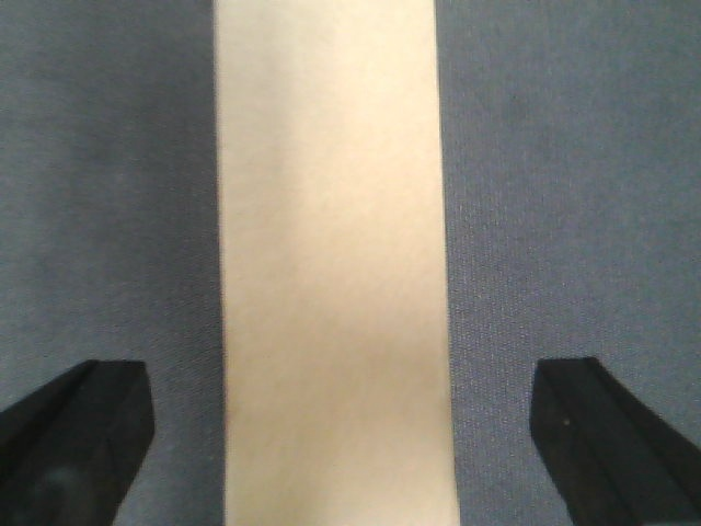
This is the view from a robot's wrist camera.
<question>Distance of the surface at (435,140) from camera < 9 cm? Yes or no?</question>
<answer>No</answer>
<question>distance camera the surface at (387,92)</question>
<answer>12.6 cm</answer>
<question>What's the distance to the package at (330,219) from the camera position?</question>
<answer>12.2 cm</answer>
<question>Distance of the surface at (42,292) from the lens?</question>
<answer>26.6 cm</answer>
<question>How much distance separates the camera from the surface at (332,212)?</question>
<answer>12.2 cm</answer>
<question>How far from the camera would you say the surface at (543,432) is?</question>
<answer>10.1 cm</answer>
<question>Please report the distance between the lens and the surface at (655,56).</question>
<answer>28.6 cm</answer>
